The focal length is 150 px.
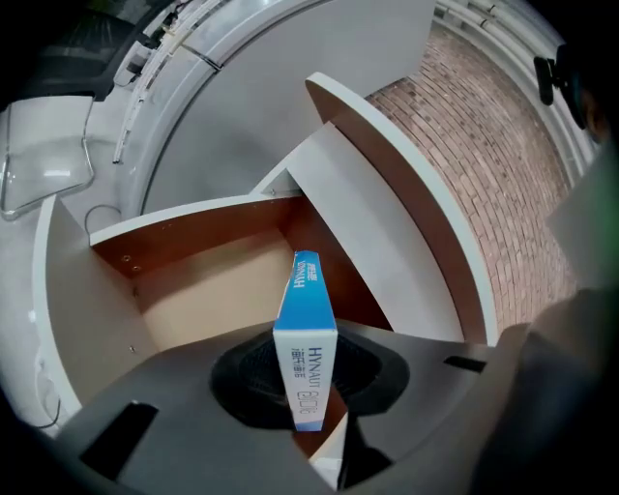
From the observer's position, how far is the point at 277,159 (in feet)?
2.107

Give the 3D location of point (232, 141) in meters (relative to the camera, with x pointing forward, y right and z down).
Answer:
(0.409, -0.272, -0.376)

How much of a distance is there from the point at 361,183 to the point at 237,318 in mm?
228

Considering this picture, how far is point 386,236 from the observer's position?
119 millimetres

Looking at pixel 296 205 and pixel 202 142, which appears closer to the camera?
pixel 296 205

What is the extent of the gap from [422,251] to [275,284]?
20.9cm

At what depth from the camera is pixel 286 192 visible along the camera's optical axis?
0.207 meters

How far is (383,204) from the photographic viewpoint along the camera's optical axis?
11.7 centimetres

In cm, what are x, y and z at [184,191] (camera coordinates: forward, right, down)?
(45.1, -49.8, -22.5)

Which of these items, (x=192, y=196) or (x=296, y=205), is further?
(x=192, y=196)

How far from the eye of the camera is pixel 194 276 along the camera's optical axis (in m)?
0.175

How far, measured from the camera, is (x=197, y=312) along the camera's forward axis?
0.524 feet

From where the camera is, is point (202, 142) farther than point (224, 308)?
Yes

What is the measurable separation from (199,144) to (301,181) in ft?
1.516

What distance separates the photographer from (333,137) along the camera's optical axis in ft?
0.406

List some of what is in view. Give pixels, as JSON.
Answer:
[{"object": "blue box", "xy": [307, 339]}]

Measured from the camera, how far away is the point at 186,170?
1.247 feet

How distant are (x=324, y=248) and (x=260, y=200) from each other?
4.58 inches
